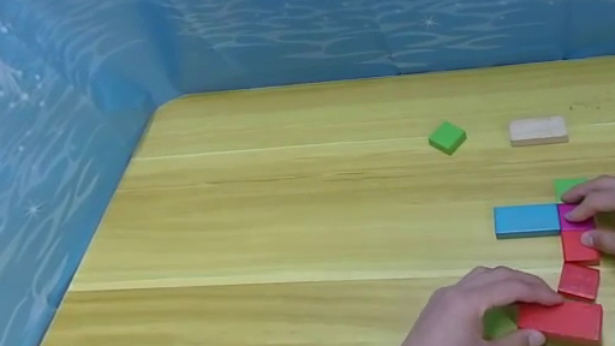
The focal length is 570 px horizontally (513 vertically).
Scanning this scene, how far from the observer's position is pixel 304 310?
1.868 feet

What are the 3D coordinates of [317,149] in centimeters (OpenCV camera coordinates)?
(1.2, -3.0, 67.3)

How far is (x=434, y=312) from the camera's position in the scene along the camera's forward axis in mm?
418

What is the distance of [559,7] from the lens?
0.54 m

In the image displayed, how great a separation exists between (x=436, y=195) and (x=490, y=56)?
0.657 ft

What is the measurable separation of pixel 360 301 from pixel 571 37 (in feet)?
1.24

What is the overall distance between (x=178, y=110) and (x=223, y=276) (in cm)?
27.6

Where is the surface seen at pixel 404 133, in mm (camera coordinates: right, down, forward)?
(106, -46, 639)

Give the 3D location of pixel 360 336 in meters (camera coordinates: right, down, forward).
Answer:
(0.050, 0.155, 0.537)

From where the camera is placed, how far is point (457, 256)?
1.738 feet

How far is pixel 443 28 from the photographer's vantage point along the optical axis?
1.909 feet

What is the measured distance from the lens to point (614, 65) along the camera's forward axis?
1.943 feet

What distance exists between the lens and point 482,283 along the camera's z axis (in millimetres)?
414

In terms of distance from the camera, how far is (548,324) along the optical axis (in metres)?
0.43

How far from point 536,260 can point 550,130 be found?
0.510ft

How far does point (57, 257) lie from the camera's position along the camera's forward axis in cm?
67.0

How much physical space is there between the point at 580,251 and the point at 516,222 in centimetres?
6.2

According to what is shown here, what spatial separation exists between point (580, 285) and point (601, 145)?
16.2cm
